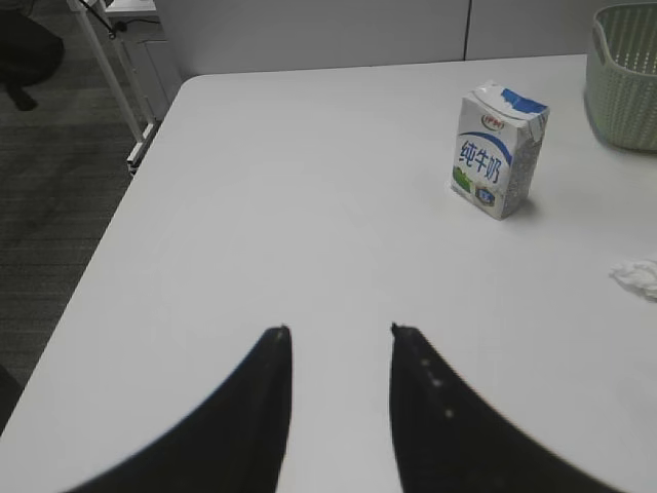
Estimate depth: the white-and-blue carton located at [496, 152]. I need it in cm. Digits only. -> 42.5
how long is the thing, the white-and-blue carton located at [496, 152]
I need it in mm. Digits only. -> 107
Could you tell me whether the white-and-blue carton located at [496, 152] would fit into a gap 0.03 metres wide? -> no
